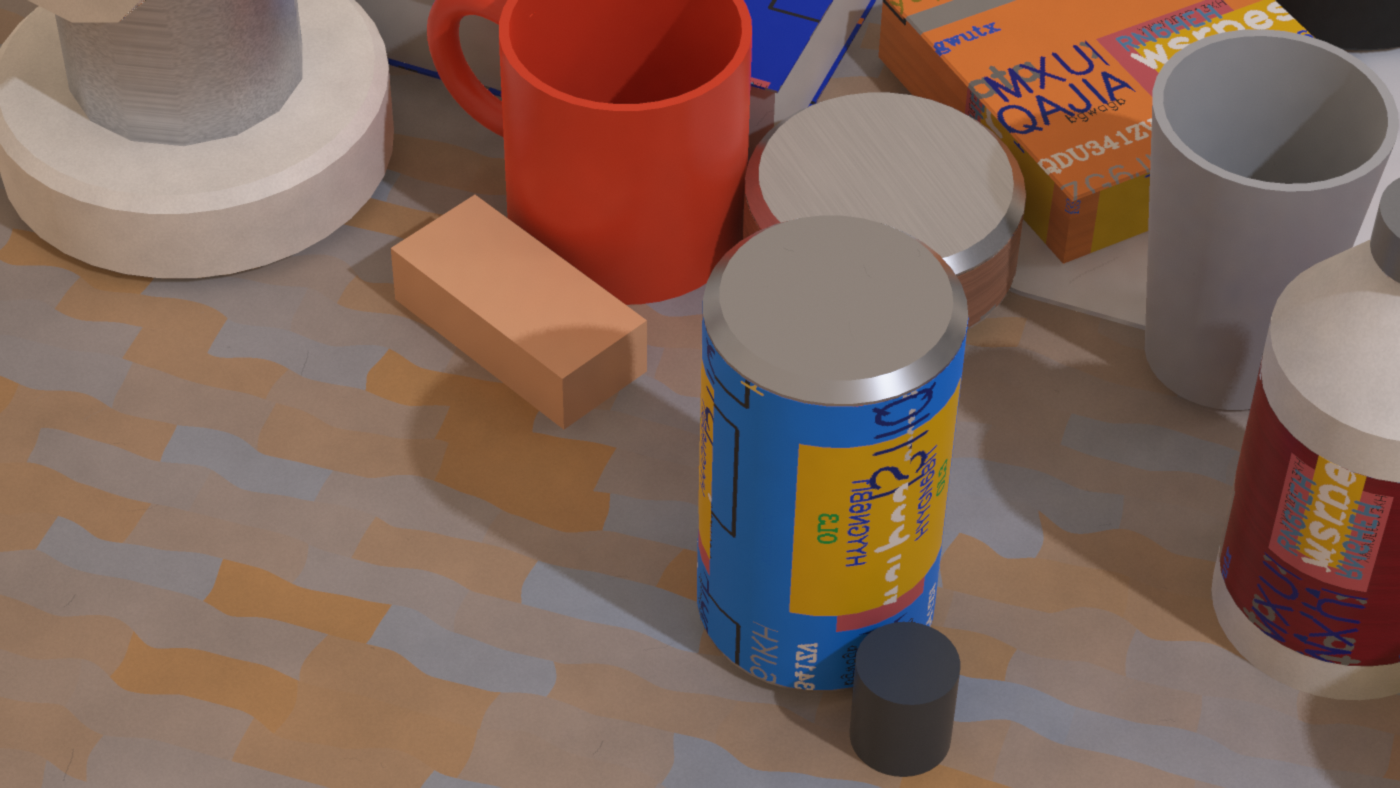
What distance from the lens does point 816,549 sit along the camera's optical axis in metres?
0.732

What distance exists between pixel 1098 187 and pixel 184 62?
27.7cm

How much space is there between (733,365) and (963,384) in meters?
0.175

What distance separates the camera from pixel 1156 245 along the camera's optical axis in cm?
82.4

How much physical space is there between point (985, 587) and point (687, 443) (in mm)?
99

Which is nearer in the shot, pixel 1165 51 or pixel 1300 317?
pixel 1300 317

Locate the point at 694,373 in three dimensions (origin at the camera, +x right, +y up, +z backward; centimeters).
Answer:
(-0.2, 0.6, -86.2)

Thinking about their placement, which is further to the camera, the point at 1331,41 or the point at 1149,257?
the point at 1331,41

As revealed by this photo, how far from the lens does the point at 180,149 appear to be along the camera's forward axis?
875 mm

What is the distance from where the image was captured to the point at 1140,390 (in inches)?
33.83

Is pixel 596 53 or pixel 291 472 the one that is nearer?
pixel 291 472

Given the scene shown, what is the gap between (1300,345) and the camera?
2.360 ft

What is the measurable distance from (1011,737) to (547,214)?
0.216 metres

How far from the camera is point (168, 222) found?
0.864m

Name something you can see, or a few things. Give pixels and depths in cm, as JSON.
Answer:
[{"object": "can", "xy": [824, 443], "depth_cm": 70.3}, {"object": "cylinder", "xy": [904, 698], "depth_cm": 74.0}]

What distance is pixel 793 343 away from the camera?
2.298ft

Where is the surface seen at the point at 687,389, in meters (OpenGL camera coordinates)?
(-0.004, 0.001, -0.857)

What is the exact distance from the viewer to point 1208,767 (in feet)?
2.510
